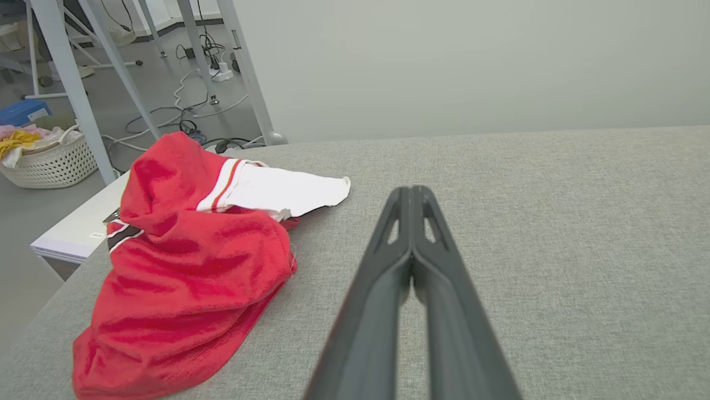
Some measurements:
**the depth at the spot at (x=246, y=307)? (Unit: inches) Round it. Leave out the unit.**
10

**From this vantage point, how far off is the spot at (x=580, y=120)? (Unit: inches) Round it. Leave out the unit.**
24

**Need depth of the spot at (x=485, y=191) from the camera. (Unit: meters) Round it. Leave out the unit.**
0.33

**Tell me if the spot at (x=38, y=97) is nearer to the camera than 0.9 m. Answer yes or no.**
No.

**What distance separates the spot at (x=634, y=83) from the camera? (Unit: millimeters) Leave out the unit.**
557

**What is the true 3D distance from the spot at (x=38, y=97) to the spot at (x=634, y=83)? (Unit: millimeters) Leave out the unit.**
2560

